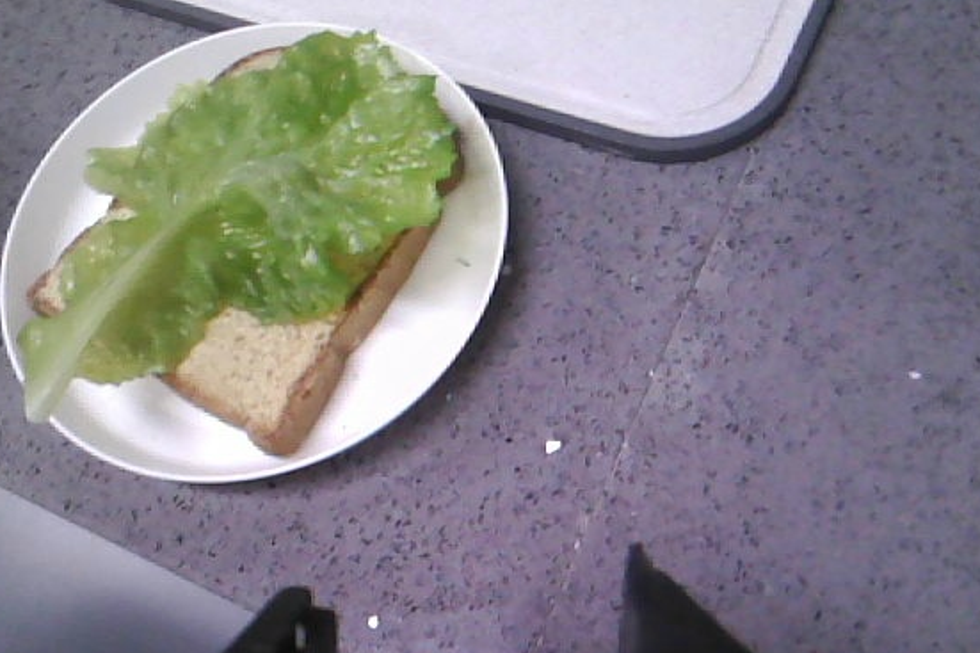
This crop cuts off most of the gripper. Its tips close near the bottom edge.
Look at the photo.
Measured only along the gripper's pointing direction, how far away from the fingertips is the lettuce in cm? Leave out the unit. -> 18.6
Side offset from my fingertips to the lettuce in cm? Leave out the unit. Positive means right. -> -6.4
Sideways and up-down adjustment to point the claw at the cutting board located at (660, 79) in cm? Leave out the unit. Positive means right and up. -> [7.0, 6.9]
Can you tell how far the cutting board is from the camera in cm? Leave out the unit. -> 32.1
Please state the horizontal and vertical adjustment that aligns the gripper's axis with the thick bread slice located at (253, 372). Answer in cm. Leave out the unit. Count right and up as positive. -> [-7.0, -2.0]
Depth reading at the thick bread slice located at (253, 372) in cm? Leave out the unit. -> 28.7
